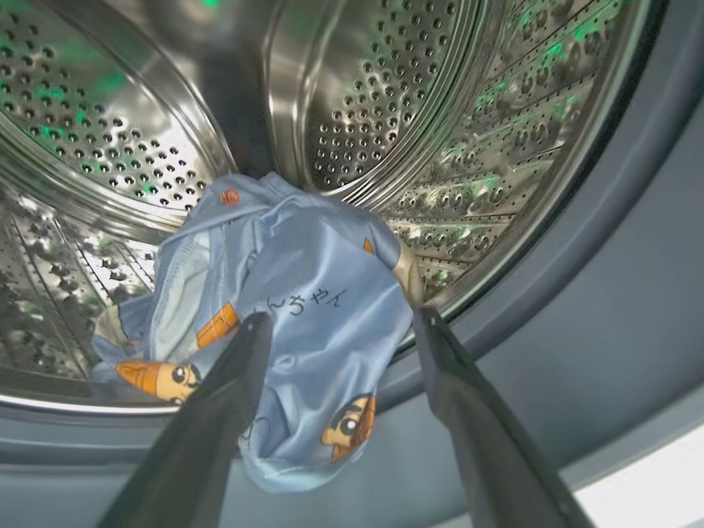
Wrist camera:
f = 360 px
What's the distance from my viewpoint to the perforated steel drum seen at (68,110), in mm? Roughly is fine.

About 341 mm.

which one is more distant the spot at (390,391) or the spot at (284,84)

The spot at (284,84).

How far do you reckon the perforated steel drum seen at (68,110) is from the spot at (390,391), in mm? Roughly is fine.

About 402 mm.

